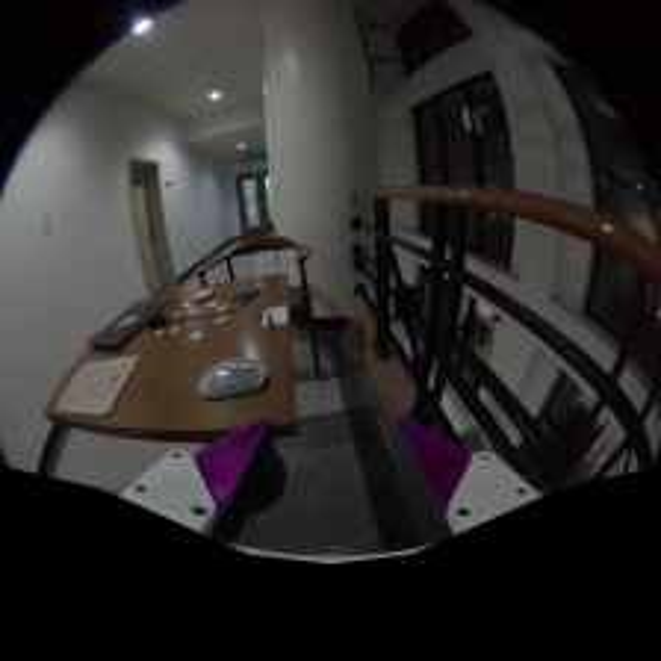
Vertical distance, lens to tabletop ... 11 in
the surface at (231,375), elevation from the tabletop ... 1 in
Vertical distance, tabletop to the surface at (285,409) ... 0 in
